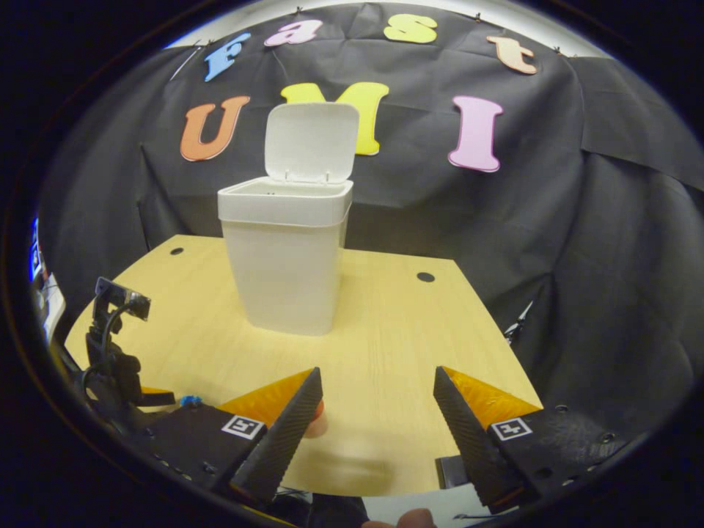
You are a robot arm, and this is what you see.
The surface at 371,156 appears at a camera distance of 63 centimeters.
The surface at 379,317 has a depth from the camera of 49 centimeters.
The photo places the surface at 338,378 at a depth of 34 centimeters.
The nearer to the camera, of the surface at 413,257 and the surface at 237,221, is the surface at 237,221.
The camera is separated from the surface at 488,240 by 69 centimeters.
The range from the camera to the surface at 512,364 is 35 centimeters.
